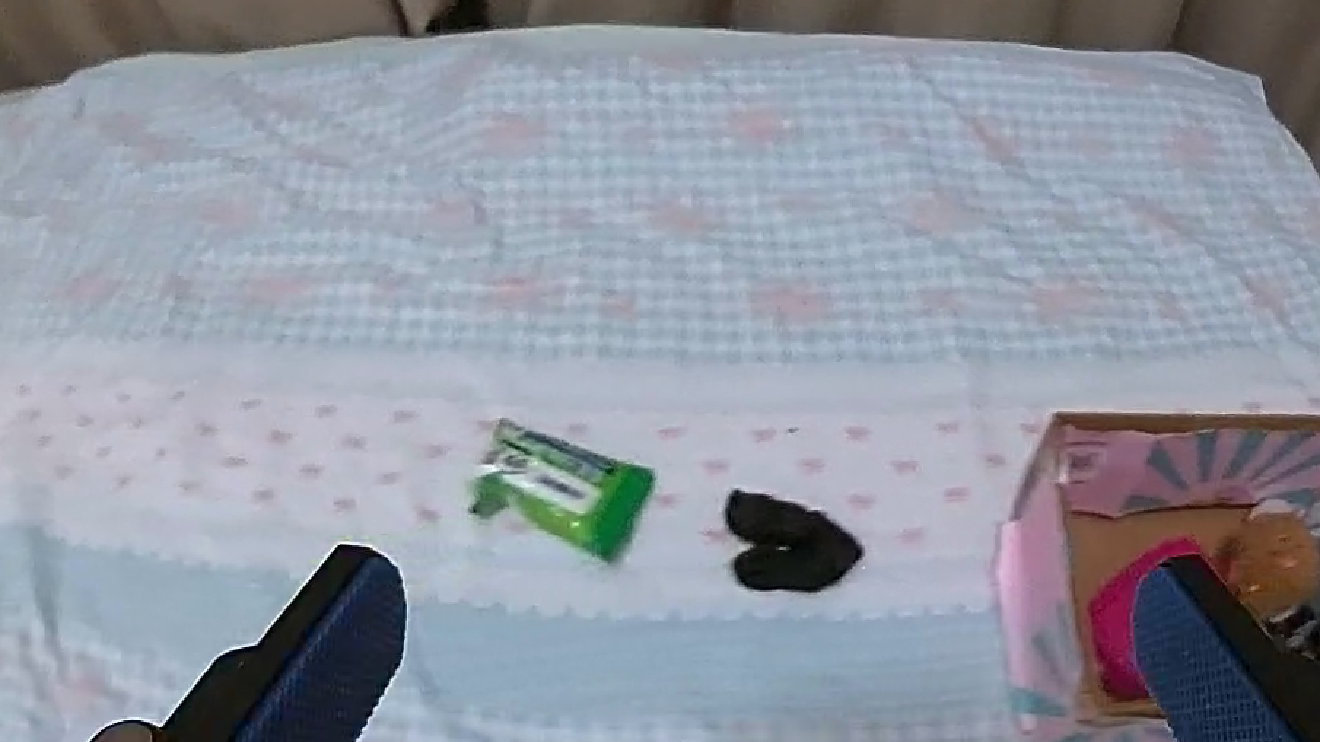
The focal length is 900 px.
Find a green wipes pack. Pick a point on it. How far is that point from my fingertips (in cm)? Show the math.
Where the fingertips would meet: pixel (771, 558), depth ≈ 13.1 cm
Green wipes pack: pixel (581, 496), depth ≈ 51.5 cm
Ahead = object depth - fingertip depth = 51.5 - 13.1 = 38.4 cm
Right of the fingertips ≈ -11.3 cm
Down from the fingertips ≈ 6.7 cm
Distance = √(ahead² + right² + down²) = √(38.4² + (-11.3)² + 6.7²) = 40.6 cm
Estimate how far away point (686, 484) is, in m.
0.559
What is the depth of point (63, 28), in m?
0.804
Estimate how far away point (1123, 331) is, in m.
0.646
